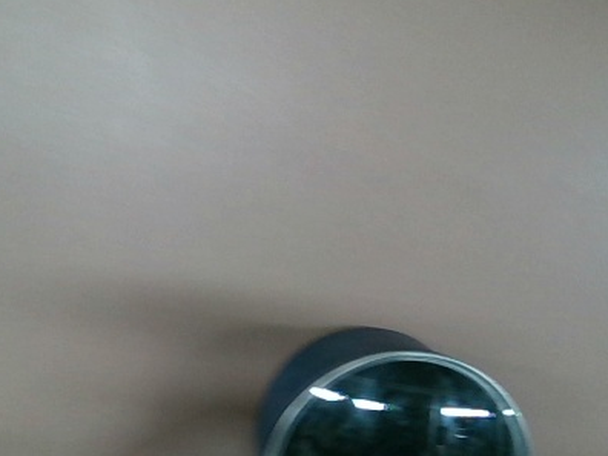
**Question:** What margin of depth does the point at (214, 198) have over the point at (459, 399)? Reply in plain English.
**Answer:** Compared with the point at (459, 399), the point at (214, 198) is farther from the lens by 5.5cm.

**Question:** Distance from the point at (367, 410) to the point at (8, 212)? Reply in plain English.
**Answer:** The distance separating the point at (8, 212) and the point at (367, 410) is roughly 26.9cm.

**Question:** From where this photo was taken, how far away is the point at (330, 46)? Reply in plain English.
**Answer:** In camera coordinates, the point at (330, 46) has a depth of 41.9cm.

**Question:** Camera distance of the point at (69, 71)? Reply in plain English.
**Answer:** From the viewpoint of this photo, the point at (69, 71) is 38.9cm away.

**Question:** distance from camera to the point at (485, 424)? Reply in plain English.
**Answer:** The image puts the point at (485, 424) at a depth of 36.2cm.

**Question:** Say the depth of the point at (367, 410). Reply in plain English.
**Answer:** From where the picture was taken, the point at (367, 410) is about 35.0cm away.

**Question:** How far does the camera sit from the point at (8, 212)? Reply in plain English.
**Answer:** From the look of it, the point at (8, 212) is 38.9cm from the camera.

